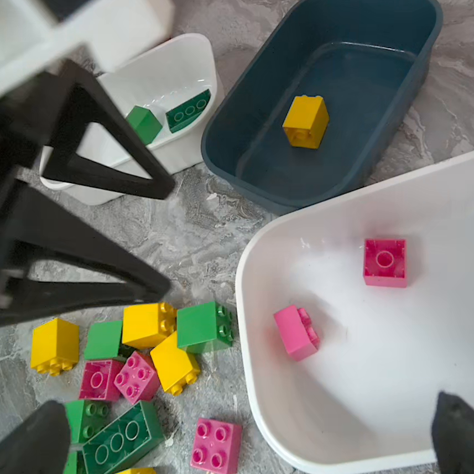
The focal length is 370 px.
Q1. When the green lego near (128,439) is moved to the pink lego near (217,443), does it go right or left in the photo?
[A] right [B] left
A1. A

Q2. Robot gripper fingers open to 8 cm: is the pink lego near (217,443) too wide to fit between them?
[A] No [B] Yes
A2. A

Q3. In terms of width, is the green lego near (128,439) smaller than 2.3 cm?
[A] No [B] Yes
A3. A

